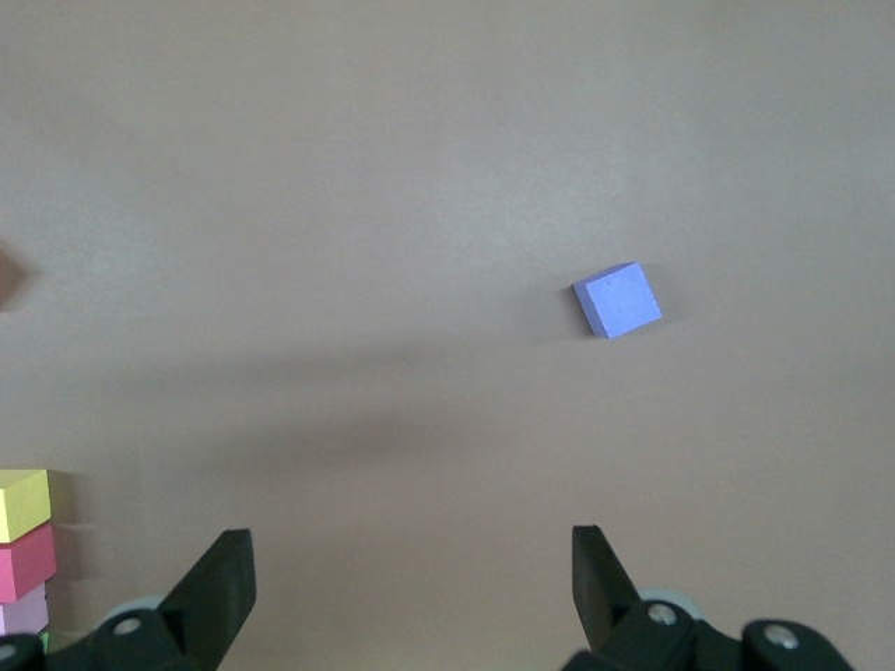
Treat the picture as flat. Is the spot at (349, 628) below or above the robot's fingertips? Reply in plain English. The spot at (349, 628) appears below the robot's fingertips in the picture.
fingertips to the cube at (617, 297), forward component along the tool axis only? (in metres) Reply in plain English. Approx. 0.384 metres.
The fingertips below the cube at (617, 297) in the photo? Yes.
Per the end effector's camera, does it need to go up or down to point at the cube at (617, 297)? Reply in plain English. Up in the wrist-cam view.
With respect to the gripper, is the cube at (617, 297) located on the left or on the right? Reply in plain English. From what I can see, right.
